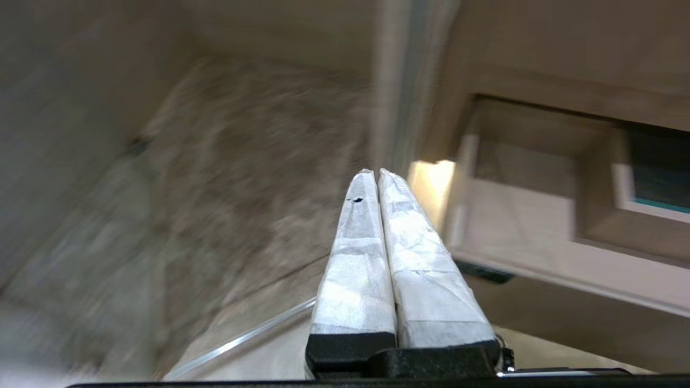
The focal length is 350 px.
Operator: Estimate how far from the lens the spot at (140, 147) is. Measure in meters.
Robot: Around 1.044 m
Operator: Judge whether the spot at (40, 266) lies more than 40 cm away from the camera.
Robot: Yes
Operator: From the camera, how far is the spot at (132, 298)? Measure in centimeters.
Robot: Around 80.2 cm
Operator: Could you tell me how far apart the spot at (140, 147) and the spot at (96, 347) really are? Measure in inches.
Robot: Around 22.1 in
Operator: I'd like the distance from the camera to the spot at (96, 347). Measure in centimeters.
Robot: Around 74.5 cm
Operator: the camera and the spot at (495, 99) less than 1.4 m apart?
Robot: Yes
